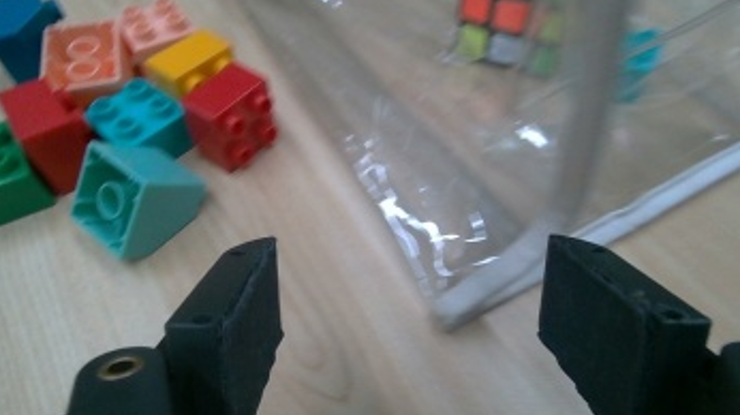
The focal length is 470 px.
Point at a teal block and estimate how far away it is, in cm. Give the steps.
Location: (140, 193)
Endpoints: (84, 163), (175, 230)
Size in pixels = sqrt((175 - 84)^2 + (230 - 163)^2) = 113 px
True size: about 4.0 cm
Depth = focal length * true size / size in pixels = 470 * 4.0 / 113 = 16.6 cm
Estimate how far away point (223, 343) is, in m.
0.067
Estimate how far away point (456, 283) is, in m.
0.178
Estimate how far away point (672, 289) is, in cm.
18.0
